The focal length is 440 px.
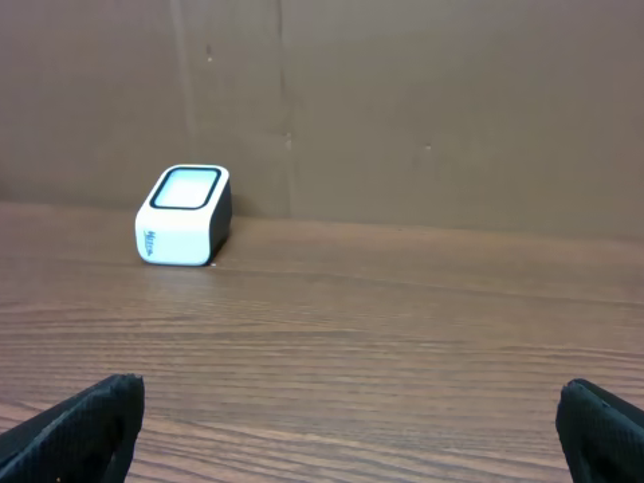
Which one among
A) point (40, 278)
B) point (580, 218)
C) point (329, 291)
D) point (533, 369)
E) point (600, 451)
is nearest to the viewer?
point (600, 451)

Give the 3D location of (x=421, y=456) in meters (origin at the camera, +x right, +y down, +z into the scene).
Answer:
(0.067, 0.143, 0.285)

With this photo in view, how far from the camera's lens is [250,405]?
332mm

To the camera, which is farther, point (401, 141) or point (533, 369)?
point (401, 141)

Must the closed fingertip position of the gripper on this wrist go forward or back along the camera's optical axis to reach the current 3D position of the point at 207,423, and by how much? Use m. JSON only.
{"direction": "forward", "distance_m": 0.223}

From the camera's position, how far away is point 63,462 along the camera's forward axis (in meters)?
0.075

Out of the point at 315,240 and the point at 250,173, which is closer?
the point at 315,240

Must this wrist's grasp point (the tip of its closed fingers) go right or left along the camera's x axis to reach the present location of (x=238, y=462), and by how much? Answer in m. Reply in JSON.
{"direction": "left", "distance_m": 0.061}

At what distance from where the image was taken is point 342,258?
0.538 m

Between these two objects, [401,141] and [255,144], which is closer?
[401,141]

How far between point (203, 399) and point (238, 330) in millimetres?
84

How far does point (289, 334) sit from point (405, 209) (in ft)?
0.943

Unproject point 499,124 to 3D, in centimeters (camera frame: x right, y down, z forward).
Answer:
(22.7, -15.0, 53.8)

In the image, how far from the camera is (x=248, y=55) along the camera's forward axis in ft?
1.862

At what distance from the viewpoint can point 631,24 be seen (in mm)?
463

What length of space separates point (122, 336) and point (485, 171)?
0.466 m

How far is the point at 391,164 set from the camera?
590 mm

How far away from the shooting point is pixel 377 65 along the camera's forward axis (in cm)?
53.9

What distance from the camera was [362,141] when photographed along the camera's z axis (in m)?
0.584

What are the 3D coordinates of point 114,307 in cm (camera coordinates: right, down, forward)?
(-20.9, 6.7, 45.4)

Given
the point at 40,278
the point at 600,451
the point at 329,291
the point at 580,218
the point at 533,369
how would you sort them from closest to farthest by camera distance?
1. the point at 600,451
2. the point at 533,369
3. the point at 329,291
4. the point at 40,278
5. the point at 580,218

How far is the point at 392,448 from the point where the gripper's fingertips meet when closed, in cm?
22.8

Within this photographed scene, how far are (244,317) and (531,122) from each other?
418mm

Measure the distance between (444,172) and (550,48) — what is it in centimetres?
19.0

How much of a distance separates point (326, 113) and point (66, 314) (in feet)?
1.241

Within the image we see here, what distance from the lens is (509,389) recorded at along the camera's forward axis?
1.097 feet

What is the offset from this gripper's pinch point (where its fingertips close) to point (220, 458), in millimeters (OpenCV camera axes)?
(-73, 108, 197)
